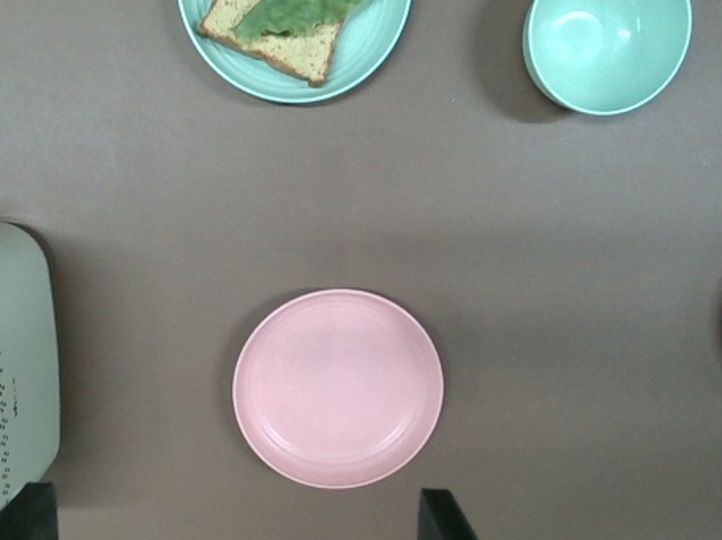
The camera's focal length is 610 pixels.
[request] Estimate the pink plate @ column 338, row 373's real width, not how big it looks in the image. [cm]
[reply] 20
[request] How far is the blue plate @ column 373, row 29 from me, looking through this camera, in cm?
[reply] 53
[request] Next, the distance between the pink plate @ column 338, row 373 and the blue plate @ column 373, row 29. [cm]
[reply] 32
